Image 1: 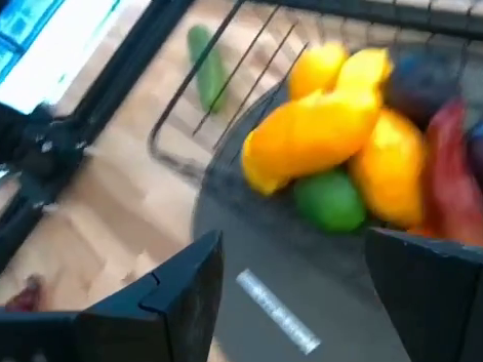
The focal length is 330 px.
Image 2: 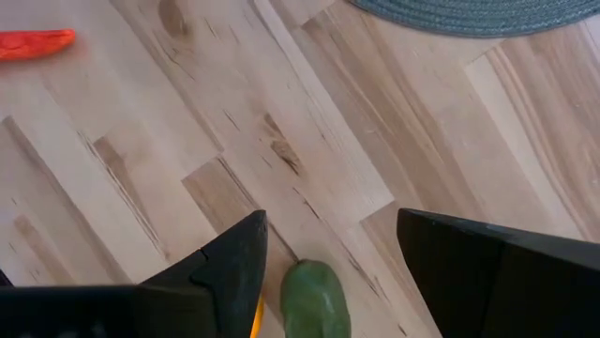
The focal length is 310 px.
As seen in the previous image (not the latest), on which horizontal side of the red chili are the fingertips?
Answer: left
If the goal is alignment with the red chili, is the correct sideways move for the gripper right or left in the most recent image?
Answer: left
